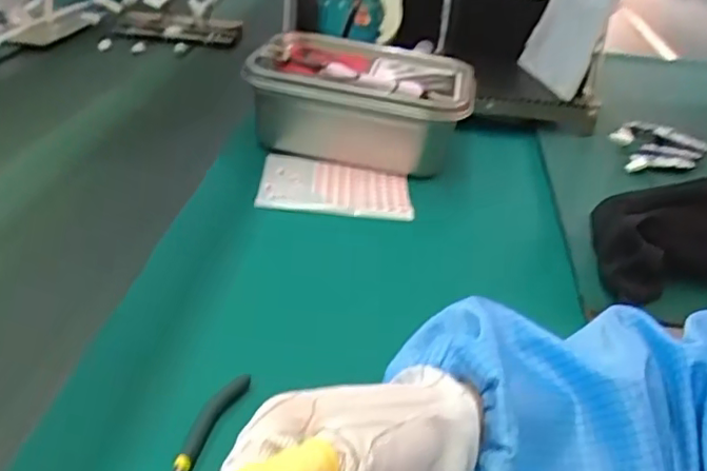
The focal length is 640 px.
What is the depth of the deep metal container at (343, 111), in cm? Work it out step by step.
Edges: (241, 72), (472, 113)
Physical size ≈ 26.3 cm
Size in pixels = √((472 - 241)² + (113 - 72)²) = 235 px
Distance from the camera = focal length · physical size / size in pixels = 640 · 26.3 / 235 = 71.6 cm
